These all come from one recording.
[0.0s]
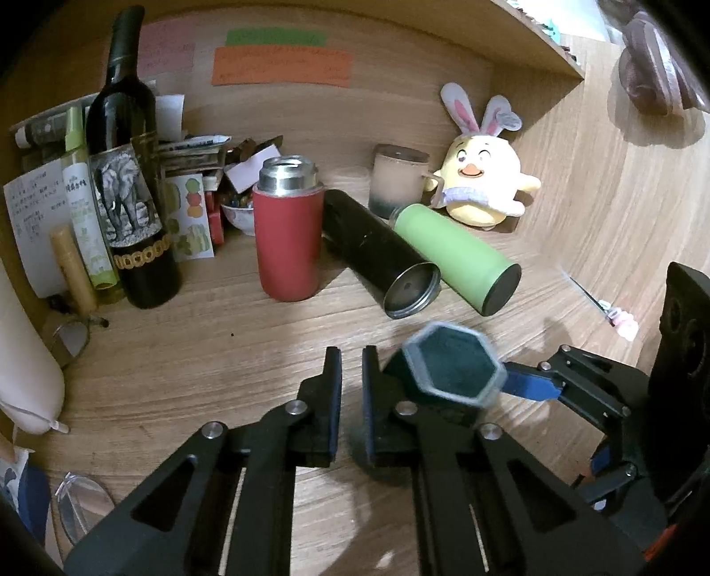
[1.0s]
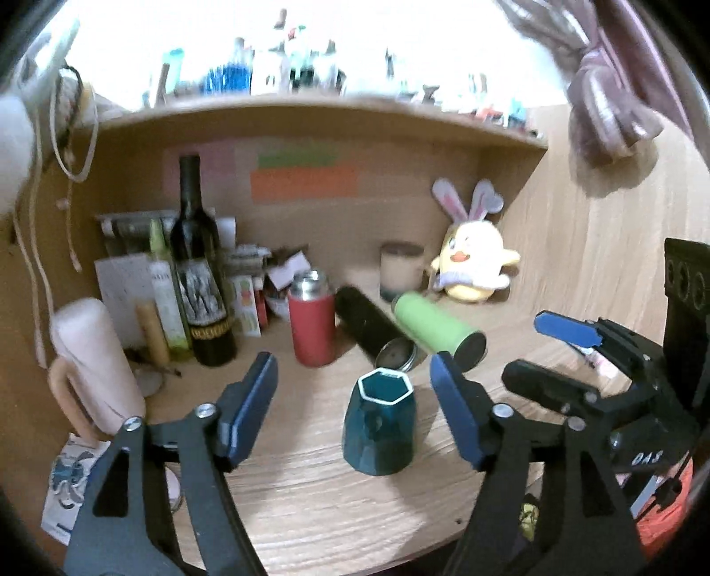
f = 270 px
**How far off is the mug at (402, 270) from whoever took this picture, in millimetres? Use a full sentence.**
The camera sees the mug at (402, 270) at a depth of 526 millimeters.

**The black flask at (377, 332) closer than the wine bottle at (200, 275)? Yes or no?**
no

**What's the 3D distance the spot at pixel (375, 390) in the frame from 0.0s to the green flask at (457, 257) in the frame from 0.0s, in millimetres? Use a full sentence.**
The straight-line distance between the spot at pixel (375, 390) in the frame from 0.0s and the green flask at (457, 257) in the frame from 0.0s is 220 millimeters.

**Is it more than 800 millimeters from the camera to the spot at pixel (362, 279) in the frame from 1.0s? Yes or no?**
no

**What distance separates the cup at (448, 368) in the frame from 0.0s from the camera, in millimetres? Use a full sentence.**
The cup at (448, 368) in the frame from 0.0s appears at a camera distance of 104 millimeters.

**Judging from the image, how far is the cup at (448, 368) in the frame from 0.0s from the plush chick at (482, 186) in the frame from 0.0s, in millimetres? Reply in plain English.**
Straight-line distance, the cup at (448, 368) in the frame from 0.0s to the plush chick at (482, 186) in the frame from 0.0s: 393 millimeters.

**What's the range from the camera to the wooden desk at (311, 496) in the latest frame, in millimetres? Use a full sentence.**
Along the camera's viewing axis, the wooden desk at (311, 496) in the latest frame is 186 millimeters out.

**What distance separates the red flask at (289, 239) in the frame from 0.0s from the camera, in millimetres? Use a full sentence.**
The camera sees the red flask at (289, 239) in the frame from 0.0s at a depth of 214 millimeters.

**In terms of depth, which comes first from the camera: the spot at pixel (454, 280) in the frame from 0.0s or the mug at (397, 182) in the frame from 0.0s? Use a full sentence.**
Of the mug at (397, 182) in the frame from 0.0s and the spot at pixel (454, 280) in the frame from 0.0s, the one nearer the lens is the spot at pixel (454, 280) in the frame from 0.0s.

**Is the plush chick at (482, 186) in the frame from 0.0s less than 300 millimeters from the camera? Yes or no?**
no

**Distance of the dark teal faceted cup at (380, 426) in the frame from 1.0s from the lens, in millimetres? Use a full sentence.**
The distance between the camera and the dark teal faceted cup at (380, 426) in the frame from 1.0s comes out to 194 millimeters.

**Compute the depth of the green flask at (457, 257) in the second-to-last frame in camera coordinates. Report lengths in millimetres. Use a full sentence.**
In camera coordinates, the green flask at (457, 257) in the second-to-last frame has a depth of 272 millimeters.

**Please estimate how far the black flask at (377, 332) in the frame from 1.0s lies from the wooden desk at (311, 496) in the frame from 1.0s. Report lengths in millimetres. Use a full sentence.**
As the crow flies, the black flask at (377, 332) in the frame from 1.0s to the wooden desk at (311, 496) in the frame from 1.0s is 223 millimeters.

